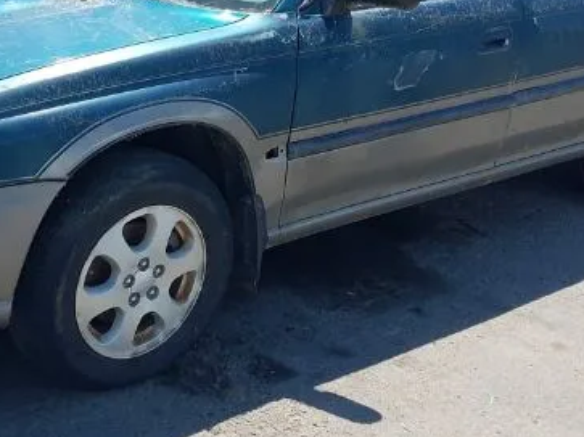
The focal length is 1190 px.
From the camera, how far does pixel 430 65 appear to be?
4394 millimetres

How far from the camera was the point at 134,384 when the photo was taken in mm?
3805

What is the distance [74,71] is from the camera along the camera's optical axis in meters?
3.37

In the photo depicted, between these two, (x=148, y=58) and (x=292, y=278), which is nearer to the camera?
(x=148, y=58)

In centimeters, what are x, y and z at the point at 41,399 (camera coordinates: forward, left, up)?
(368, 77, -56)

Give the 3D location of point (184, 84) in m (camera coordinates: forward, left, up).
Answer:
(3.60, 0.33, 0.41)

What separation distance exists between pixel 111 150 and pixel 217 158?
0.46m

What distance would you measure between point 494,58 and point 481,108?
200 millimetres

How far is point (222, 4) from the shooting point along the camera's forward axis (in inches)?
155

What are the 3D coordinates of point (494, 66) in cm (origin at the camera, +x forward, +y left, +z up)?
(468, -79, 59)

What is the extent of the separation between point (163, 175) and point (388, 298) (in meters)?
1.38

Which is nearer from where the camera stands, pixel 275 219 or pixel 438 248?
pixel 275 219

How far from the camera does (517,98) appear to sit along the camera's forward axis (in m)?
4.86

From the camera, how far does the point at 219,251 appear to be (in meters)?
3.88

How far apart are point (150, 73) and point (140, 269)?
0.61 m

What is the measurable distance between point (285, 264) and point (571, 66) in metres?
1.47

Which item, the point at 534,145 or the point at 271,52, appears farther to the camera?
the point at 534,145

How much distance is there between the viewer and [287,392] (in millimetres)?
3902

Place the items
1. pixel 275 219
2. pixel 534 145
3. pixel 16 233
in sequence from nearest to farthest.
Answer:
pixel 16 233 → pixel 275 219 → pixel 534 145

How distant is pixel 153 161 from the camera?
11.9ft

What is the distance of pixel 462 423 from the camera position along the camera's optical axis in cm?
390

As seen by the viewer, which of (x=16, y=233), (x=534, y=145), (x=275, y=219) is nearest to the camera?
(x=16, y=233)

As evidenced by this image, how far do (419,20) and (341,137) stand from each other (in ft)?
1.81
